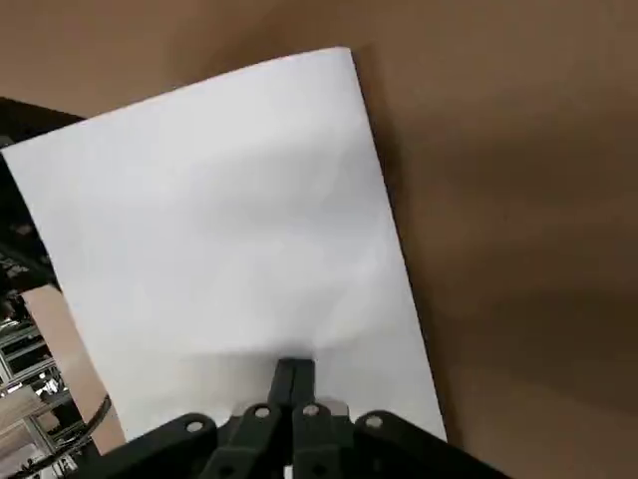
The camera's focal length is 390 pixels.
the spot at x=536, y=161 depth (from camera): 12 centimetres
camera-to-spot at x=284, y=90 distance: 13 centimetres
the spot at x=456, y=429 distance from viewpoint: 18 centimetres
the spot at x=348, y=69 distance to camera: 14 centimetres
